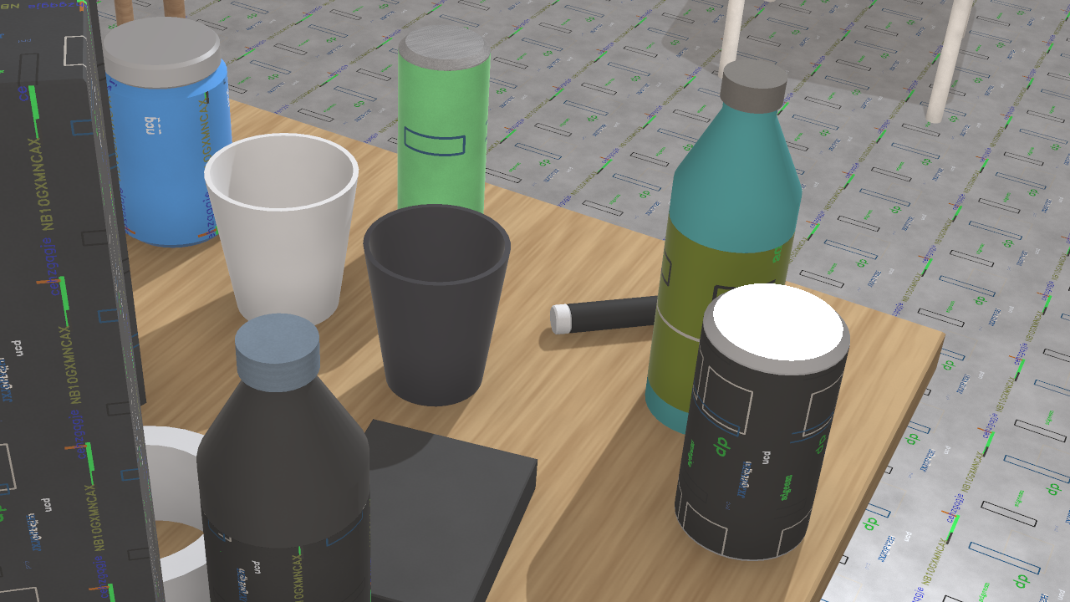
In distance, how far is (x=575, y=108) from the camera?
2.556m

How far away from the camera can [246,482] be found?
1.746 feet

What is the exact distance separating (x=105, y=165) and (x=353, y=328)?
41.5 cm

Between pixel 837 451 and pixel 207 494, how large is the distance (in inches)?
14.24

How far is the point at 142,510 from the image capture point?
45.3cm

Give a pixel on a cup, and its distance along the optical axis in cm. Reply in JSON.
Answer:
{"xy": [435, 315], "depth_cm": 73.7}

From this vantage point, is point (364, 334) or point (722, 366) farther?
point (364, 334)

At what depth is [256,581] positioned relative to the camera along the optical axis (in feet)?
1.818

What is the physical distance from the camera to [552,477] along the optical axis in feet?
2.436

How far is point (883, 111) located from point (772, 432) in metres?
2.068

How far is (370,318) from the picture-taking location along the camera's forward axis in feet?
2.765

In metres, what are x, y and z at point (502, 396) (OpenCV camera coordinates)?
(-0.017, 0.052, 0.793)

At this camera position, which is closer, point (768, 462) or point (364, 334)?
point (768, 462)

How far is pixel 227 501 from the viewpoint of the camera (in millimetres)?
535

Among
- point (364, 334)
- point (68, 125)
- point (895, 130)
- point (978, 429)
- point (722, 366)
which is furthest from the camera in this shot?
point (895, 130)

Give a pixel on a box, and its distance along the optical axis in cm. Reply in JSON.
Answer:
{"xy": [440, 513], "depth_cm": 68.6}

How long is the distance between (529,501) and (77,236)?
14.68 inches

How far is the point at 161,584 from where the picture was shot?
1.772ft

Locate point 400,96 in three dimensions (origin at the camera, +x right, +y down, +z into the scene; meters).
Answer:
(-0.078, -0.118, 0.846)
